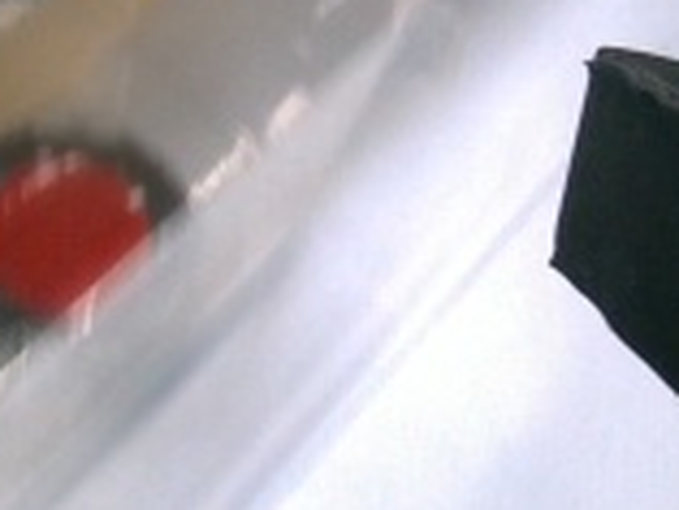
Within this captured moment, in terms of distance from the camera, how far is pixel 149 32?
262 mm

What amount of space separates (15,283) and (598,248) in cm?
14.2

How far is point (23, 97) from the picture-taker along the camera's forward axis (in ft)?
0.772

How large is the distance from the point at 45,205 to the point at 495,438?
0.130 meters

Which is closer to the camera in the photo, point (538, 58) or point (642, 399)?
point (642, 399)

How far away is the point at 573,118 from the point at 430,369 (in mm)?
100

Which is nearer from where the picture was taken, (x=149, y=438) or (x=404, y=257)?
(x=149, y=438)

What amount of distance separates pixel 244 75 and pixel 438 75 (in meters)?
0.076

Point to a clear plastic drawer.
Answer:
(127,127)

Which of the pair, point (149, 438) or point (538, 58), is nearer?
point (149, 438)

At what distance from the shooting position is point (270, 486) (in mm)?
237

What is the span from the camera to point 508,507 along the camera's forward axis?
0.825 ft

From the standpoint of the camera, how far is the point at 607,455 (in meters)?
0.265

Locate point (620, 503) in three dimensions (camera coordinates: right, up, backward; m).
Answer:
(0.068, -0.062, -0.261)

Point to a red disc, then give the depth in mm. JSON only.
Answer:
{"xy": [62, 231], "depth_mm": 213}

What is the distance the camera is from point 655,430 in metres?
0.273

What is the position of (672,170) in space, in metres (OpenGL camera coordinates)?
(0.030, 0.008, -0.094)

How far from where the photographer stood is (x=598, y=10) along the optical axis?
0.335 m

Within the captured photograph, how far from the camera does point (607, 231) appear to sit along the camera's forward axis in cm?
10.3
